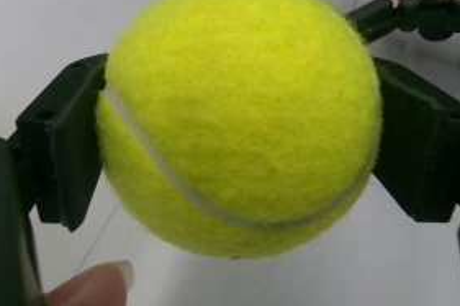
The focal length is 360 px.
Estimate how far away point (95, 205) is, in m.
0.200
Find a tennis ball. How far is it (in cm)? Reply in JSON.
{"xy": [239, 99], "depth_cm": 7.1}
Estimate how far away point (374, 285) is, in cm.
19.5
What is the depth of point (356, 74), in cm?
7.9
